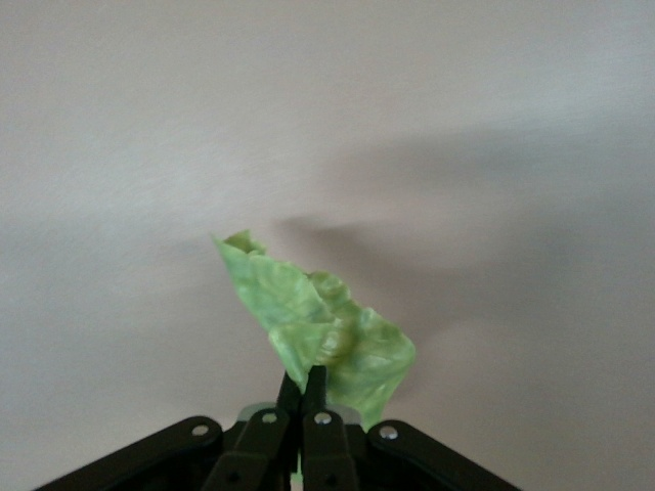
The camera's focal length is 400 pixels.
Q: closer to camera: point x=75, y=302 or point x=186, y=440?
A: Point x=186, y=440.
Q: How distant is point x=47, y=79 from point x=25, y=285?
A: 12.4 centimeters.
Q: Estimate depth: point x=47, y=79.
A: 22.0 centimeters.
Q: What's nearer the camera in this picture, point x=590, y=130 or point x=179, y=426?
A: Point x=179, y=426.
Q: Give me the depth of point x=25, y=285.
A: 24.3 centimeters.
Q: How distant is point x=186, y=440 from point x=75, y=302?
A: 18.3 centimeters.
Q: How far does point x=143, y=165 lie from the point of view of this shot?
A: 22.8 centimeters.
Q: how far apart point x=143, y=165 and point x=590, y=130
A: 25.4 centimeters.
